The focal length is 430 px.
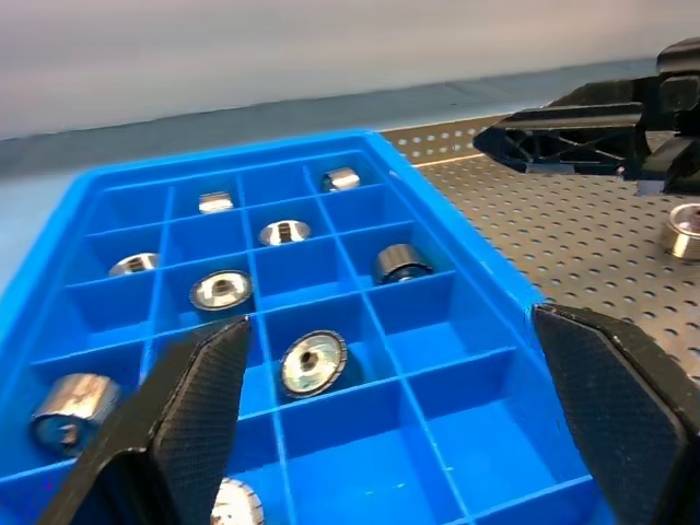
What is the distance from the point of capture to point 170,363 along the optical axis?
76 millimetres

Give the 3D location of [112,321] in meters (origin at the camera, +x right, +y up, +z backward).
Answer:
(-0.137, -0.030, -0.243)

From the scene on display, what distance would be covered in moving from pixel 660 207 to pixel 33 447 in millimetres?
434

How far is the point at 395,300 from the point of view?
0.222 meters

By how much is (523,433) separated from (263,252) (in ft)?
0.530

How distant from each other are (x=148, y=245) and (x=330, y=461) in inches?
7.25

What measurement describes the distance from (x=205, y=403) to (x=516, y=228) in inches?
11.78

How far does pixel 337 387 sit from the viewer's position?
18.3cm

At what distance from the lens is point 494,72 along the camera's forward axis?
0.638 m

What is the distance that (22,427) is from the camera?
17.0cm

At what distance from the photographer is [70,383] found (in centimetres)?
17.7

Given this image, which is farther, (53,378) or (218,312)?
(218,312)

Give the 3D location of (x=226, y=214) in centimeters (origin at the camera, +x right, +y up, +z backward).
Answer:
(-8.3, 3.5, -28.5)

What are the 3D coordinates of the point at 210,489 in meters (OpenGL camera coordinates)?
(-0.025, -0.040, -0.077)

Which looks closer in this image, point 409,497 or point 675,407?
point 675,407

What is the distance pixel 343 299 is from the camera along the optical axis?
8.42 inches

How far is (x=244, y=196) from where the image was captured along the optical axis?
0.334 m

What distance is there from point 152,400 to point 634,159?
195 millimetres

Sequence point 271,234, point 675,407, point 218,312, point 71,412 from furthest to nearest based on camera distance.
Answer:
point 271,234, point 218,312, point 71,412, point 675,407

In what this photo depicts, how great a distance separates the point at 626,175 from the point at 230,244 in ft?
0.754

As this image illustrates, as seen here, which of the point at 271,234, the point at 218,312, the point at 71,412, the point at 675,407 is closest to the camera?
the point at 675,407

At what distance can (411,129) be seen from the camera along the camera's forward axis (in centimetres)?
40.6

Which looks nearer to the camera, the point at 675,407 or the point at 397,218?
the point at 675,407
